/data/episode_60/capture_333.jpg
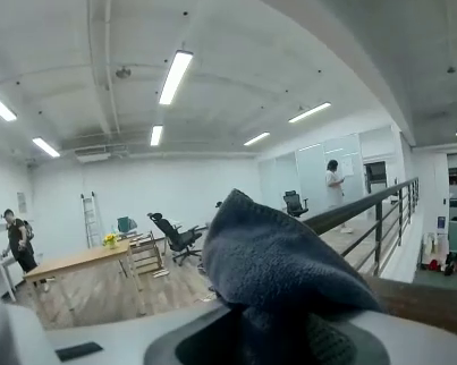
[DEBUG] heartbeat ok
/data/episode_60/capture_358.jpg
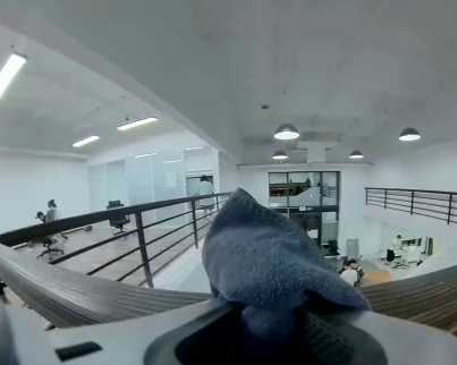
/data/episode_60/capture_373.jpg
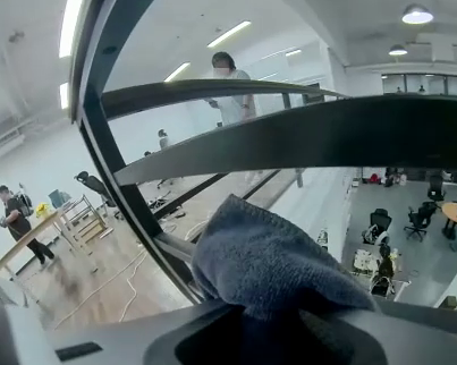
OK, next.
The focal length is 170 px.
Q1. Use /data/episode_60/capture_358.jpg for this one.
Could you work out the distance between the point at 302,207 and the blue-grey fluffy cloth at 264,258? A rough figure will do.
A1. 28 feet.

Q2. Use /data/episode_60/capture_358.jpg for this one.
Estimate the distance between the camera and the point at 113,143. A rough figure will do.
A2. 20 feet.

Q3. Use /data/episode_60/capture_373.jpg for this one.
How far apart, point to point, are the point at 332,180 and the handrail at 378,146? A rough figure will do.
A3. 6 feet.

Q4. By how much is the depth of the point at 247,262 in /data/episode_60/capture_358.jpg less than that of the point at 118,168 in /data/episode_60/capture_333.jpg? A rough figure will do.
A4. 18 feet.

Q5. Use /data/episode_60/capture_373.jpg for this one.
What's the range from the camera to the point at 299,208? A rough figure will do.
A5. 4 feet.

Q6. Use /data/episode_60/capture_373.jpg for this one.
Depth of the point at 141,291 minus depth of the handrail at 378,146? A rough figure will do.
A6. 4 feet.

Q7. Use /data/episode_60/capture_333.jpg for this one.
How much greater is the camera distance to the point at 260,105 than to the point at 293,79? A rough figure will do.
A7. 4 feet.

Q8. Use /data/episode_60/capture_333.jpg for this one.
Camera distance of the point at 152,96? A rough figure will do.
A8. 13 feet.

